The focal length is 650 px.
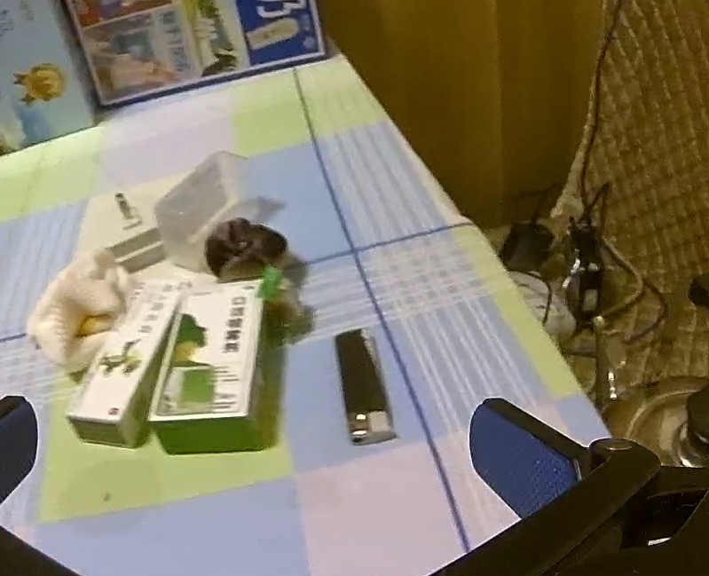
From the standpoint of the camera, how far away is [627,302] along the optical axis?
856 mm

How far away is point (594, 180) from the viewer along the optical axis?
96.7cm

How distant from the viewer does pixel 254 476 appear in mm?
350

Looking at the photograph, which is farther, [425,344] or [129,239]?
[129,239]

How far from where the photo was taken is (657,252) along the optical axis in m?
0.869

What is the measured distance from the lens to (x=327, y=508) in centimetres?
33.1

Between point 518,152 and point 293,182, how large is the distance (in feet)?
1.987

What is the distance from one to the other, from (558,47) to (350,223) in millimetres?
645

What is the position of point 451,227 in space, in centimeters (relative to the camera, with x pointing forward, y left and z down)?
(49.6, -7.3, -4.5)

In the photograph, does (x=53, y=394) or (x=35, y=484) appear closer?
(x=35, y=484)

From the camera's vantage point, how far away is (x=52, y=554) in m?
0.317

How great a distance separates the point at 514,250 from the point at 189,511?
63.1cm

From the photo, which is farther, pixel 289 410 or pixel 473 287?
pixel 473 287

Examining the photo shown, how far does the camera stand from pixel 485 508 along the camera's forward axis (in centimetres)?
31.8

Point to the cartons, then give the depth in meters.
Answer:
[168, 372], 0.374 meters

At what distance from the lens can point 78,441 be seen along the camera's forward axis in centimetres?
37.9

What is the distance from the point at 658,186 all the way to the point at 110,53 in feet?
2.373

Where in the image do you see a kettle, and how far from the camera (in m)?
(691, 403), 0.474 m

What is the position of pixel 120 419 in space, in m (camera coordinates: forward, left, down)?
(0.356, 0.131, 0.076)
